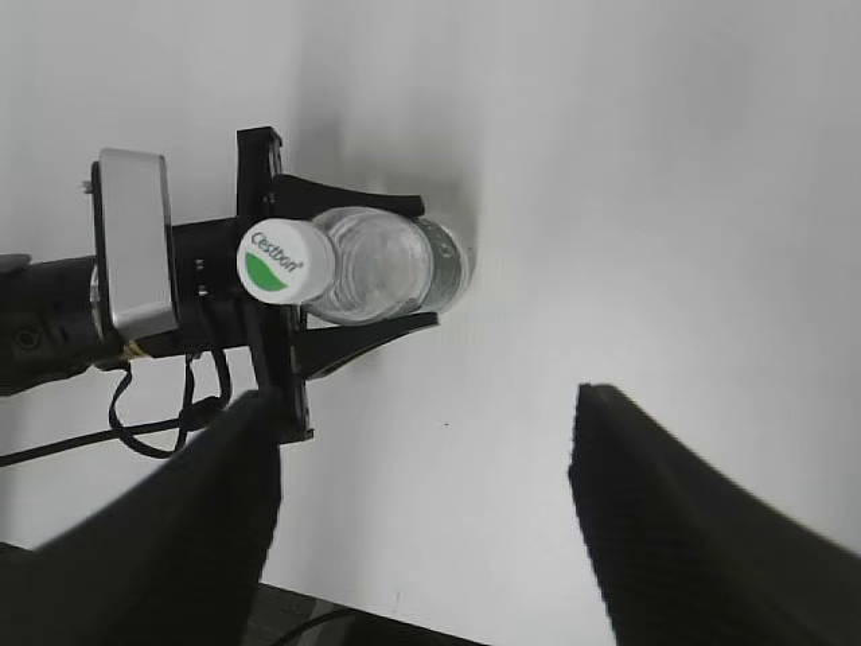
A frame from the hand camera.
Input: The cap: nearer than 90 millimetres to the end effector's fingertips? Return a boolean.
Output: False
